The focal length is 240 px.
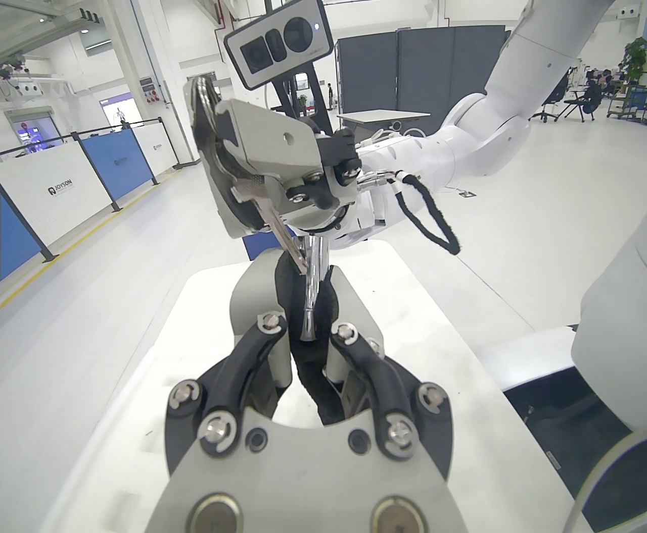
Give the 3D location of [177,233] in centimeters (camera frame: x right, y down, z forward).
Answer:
(-143.2, -41.2, 259.1)

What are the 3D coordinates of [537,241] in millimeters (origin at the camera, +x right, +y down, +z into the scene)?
(1587, -208, 1599)

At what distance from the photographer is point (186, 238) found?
242.7cm

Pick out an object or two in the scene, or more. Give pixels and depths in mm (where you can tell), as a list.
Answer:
- key (276, 222)
- chrome lock barrel (311, 283): 112 mm

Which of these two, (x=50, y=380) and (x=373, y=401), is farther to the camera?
(x=50, y=380)

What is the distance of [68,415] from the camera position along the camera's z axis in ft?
3.371

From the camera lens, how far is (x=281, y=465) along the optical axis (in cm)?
5.4

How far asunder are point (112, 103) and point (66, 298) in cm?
496.2

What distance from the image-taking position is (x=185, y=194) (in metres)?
3.803

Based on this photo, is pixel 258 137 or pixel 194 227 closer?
pixel 258 137

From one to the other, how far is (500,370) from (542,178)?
116.19 inches

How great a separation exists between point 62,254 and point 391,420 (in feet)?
12.770

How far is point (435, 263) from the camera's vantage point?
158.7 centimetres

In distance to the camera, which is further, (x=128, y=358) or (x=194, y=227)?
(x=194, y=227)

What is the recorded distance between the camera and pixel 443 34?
2.989 meters

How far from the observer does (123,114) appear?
462.5 centimetres

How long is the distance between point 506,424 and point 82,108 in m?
7.312

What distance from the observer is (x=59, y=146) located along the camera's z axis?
2862mm
